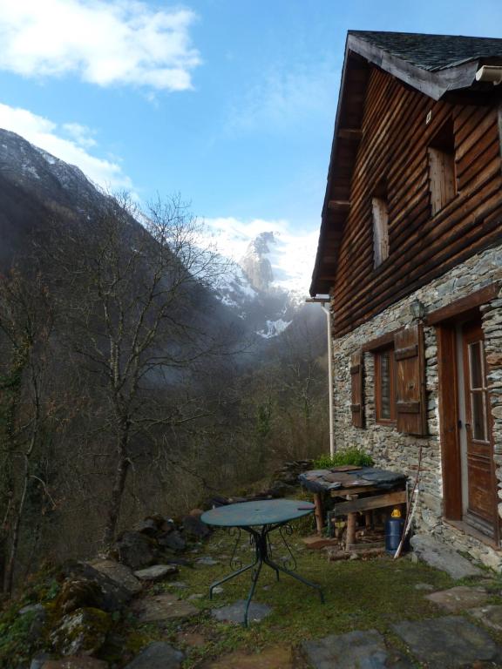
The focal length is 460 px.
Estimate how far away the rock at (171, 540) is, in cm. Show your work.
Opposite edges: (169, 532), (183, 551)
Actual size ≈ 31.8 cm
Apparent size = √((183 − 169)² + (551 − 532)²) = 24 px
Distance from the camera = focal length × actual size / apparent size = 460 × 31.8 / 24 = 609.5 cm
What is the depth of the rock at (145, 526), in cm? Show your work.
Opposite edges: (133, 528), (157, 528)
Actual size ≈ 31.7 cm
Apparent size = 157 − 133 = 24 px
Distance from the camera = focal length × actual size / apparent size = 460 × 31.7 / 24 = 607.6 cm
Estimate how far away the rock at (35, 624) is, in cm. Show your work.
Opposite edges: (35, 603), (35, 639)
Actual size ≈ 24.6 cm
Apparent size = 639 − 603 = 36 px
Distance from the camera = focal length × actual size / apparent size = 460 × 24.6 / 36 = 314.3 cm
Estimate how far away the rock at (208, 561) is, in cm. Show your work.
Opposite edges: (195, 561), (219, 561)
Actual size ≈ 28.2 cm
Apparent size = 219 − 195 = 24 px
Distance from the camera = focal length × actual size / apparent size = 460 × 28.2 / 24 = 540.5 cm
